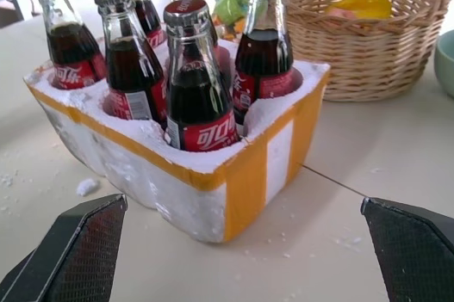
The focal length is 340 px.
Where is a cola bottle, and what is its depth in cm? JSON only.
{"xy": [134, 70], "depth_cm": 26.0}
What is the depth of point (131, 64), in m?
0.258
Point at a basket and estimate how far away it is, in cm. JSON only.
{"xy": [377, 58], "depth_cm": 36.6}
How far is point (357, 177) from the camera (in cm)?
32.4
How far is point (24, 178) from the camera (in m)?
0.386
